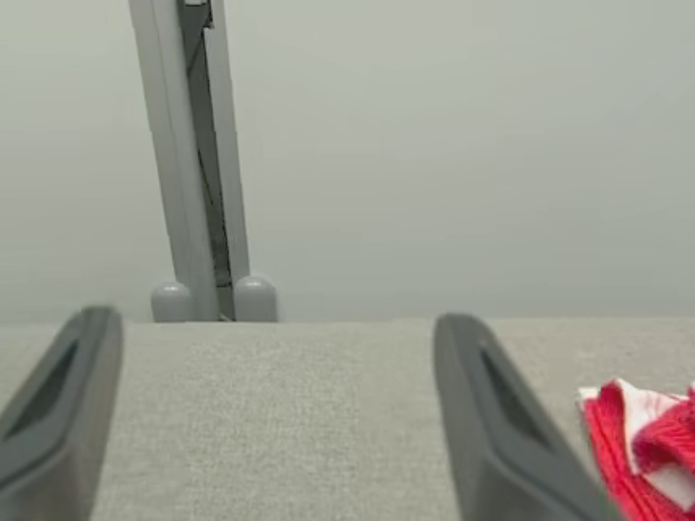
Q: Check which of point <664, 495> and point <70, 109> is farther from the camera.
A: point <70, 109>
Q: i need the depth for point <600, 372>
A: about 0.367 meters
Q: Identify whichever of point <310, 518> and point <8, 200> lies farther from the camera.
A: point <8, 200>
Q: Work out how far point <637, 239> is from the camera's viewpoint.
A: about 0.698 meters
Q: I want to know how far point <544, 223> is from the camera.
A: about 0.694 meters
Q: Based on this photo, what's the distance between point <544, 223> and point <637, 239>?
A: about 0.080 meters
